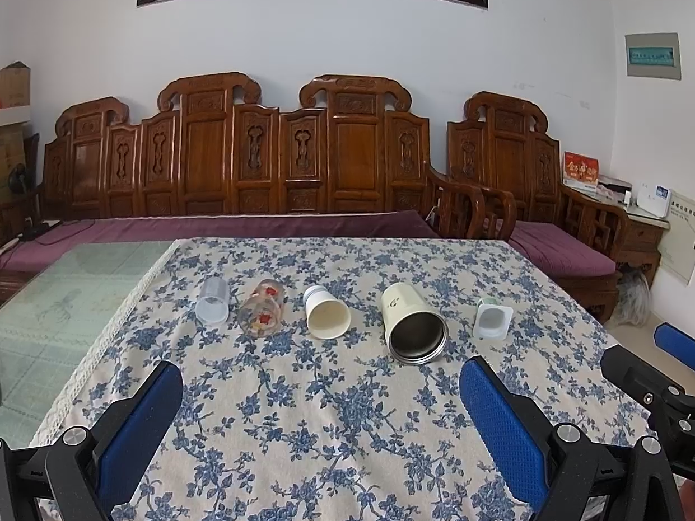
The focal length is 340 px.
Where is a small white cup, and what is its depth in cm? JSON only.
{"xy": [327, 313], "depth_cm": 54.1}
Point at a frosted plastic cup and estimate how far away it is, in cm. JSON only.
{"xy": [211, 308], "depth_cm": 56.4}
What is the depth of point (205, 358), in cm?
49.2
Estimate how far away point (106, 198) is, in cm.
153.0
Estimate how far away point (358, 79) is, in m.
1.445
